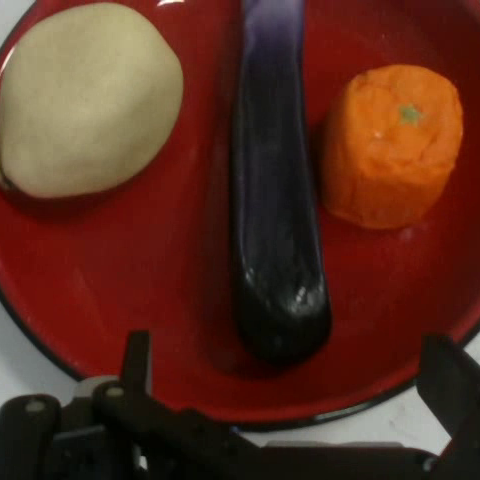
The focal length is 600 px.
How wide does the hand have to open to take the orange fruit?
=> About 51 millimetres
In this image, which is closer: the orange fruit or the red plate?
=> The orange fruit
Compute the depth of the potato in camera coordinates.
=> About 238 millimetres
